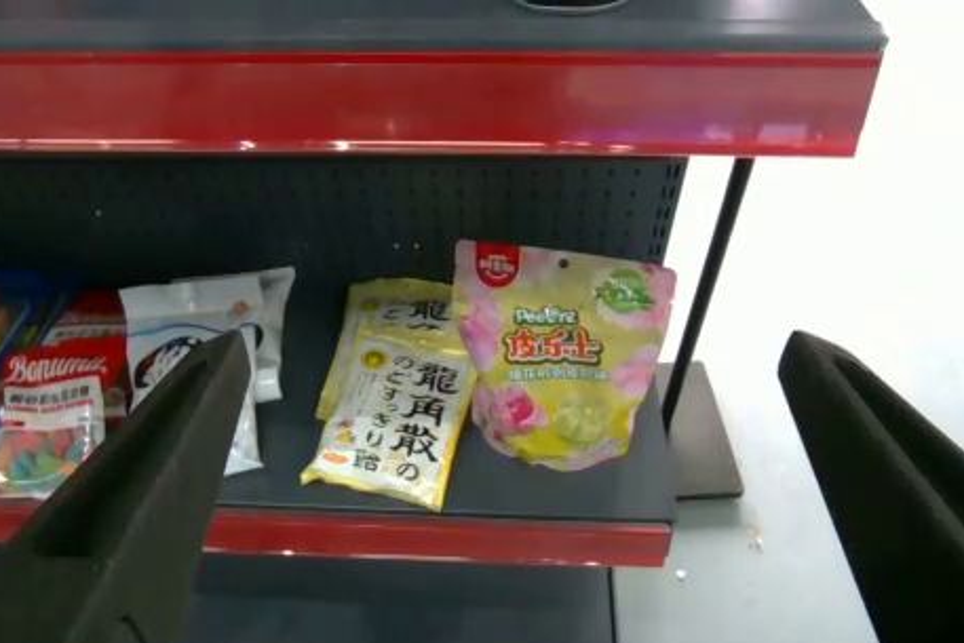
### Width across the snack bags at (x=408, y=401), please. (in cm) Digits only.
12.0

